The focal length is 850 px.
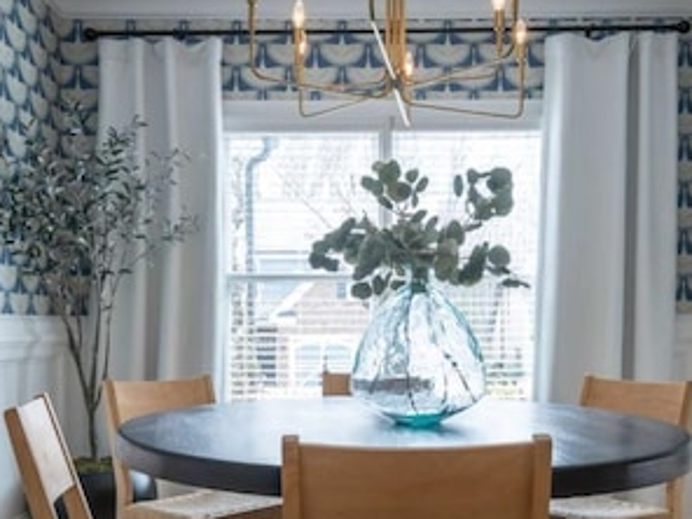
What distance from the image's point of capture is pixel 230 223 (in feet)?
13.3

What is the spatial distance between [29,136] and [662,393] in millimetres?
2696

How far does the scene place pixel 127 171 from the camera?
367 cm

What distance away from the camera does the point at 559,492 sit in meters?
1.45

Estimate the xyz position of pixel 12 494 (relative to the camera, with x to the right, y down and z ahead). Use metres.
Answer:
(-1.33, 0.94, 3.35)

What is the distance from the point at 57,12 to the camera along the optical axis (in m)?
4.02

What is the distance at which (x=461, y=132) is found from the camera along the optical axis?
4032 mm

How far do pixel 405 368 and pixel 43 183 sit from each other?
2.00 meters

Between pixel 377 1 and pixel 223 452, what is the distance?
9.08 ft

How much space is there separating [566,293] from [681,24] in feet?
4.27

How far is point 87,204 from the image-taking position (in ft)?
11.3

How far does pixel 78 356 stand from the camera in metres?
3.56

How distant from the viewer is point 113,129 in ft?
12.3

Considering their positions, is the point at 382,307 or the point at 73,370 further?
the point at 73,370

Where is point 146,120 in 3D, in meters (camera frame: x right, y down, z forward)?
(-0.90, -0.62, 3.92)

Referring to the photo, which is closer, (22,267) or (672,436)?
(672,436)

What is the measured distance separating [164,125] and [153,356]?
41.2 inches

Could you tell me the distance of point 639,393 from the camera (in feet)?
8.52

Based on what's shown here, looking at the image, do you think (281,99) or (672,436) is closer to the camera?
(672,436)

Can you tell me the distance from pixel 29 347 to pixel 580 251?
7.92 feet

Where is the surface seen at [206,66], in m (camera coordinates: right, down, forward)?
(-0.62, -0.86, 3.95)
